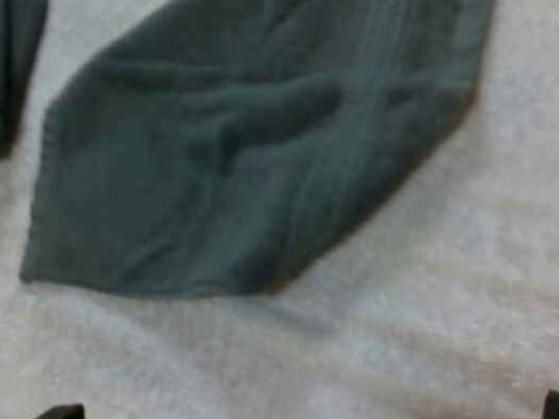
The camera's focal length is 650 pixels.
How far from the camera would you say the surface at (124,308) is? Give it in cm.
I'd say 42.0 centimeters.
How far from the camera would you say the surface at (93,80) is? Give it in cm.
I'd say 48.1 centimeters.
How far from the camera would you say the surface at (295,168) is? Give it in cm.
I'd say 39.2 centimeters.
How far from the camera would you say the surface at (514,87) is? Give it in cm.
I'd say 36.1 centimeters.
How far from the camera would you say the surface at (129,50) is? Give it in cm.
I'd say 47.5 centimeters.
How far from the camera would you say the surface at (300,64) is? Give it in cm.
I'd say 41.6 centimeters.
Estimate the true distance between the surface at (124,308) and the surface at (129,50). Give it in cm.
I get 18.6 centimeters.
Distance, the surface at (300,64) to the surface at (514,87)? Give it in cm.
13.0 centimeters or so.
